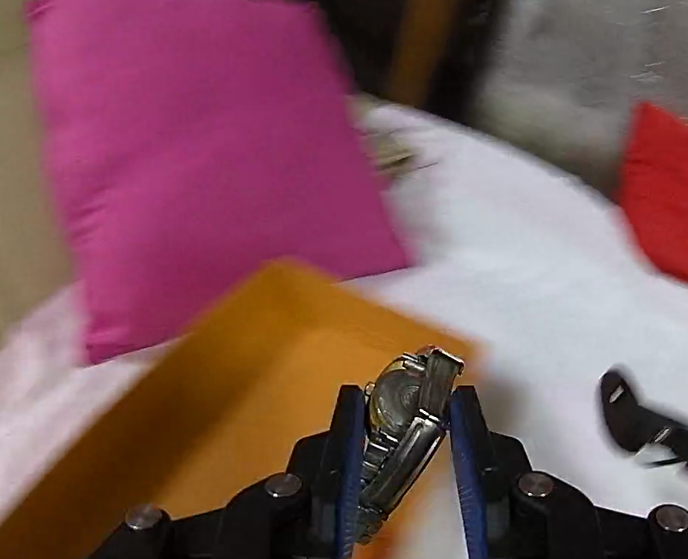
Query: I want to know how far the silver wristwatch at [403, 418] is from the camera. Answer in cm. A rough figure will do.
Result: Its depth is about 13cm.
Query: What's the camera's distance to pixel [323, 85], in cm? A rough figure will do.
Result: It's roughly 49cm from the lens.
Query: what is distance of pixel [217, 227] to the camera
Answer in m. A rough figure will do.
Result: I'd say 0.37m.
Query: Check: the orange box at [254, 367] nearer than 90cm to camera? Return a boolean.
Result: True
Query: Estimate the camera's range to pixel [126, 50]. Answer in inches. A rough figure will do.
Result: It's about 13in away.
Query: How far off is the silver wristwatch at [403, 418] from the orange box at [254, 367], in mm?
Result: I'd say 273mm.
